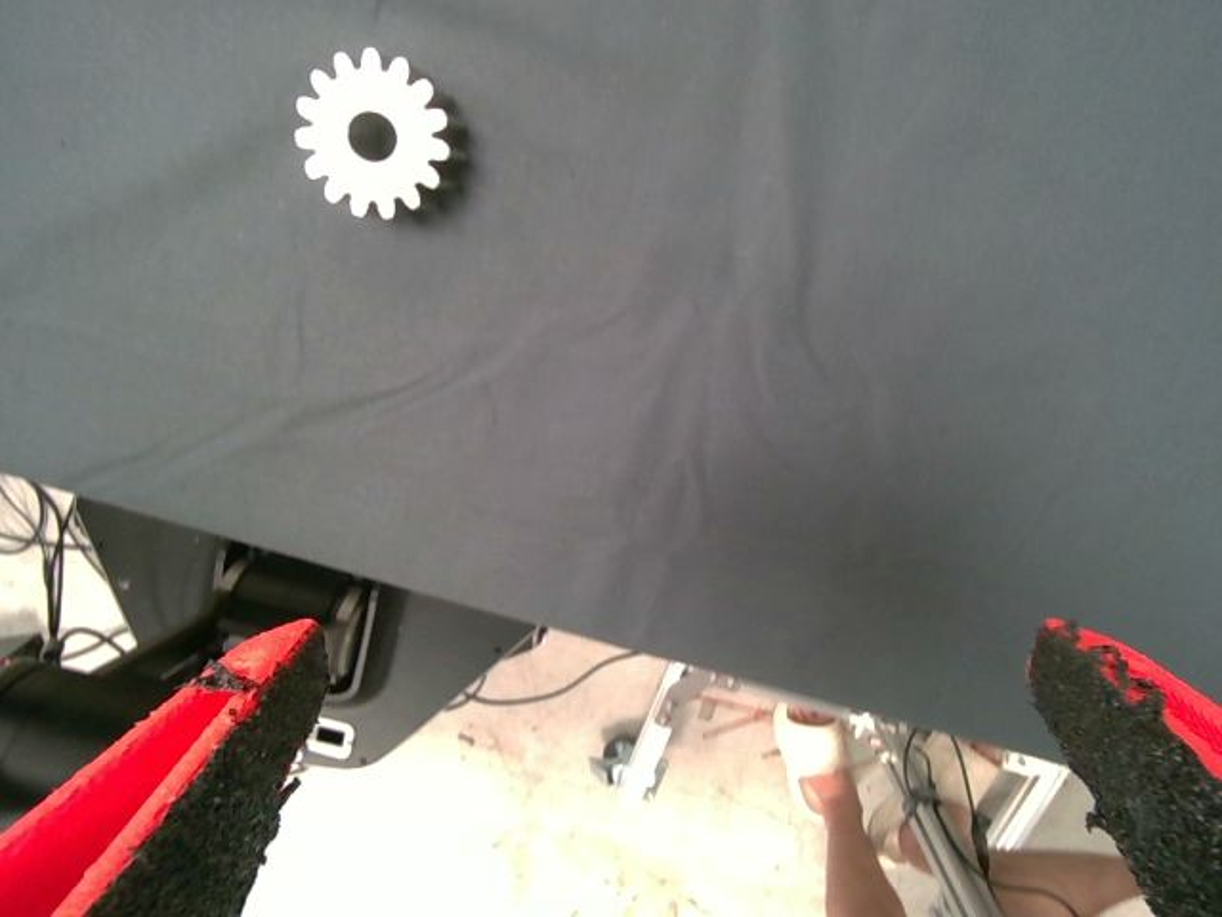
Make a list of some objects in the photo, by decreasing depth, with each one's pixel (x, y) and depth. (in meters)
white sandal: [806, 749], 1.362 m
caster wheel: [617, 753], 1.320 m
white gear: [367, 88], 0.245 m

